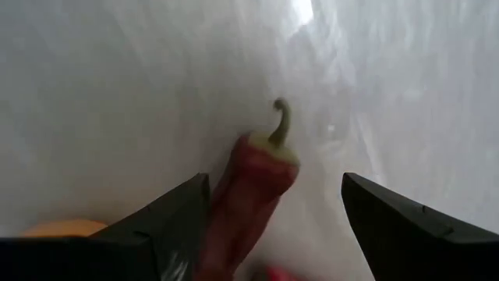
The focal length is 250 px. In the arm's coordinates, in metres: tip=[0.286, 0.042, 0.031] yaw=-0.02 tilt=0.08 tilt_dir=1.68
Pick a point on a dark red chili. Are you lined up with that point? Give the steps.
Dark red chili: at (249, 191)
Going straight down, the gripper lands at: (276, 179)
Gap right in the image ≈ -0.013 m
Gap up in the image ≈ -0.005 m
Image right, in the arm's axes = (cos(yaw), sin(yaw)) = (cos(-0.02), sin(-0.02)) = (1.000, -0.020)
Image up, in the arm's axes = (-sin(yaw), cos(yaw)) = (0.020, 1.000)
Move = gap right * image right + gap up * image up = -0.013 * (1.000, -0.020) + (-0.005) * (0.020, 1.000) = (-0.013, -0.005) m
New position = tip + move = (0.286, 0.042) + (-0.013, -0.005) = (0.273, 0.037) m
Distance to move = sqrt((-0.013)^2 + (-0.005)^2) = 0.014 m
Lined up (within 0.02 m)? 0.014 < 0.02, so yes
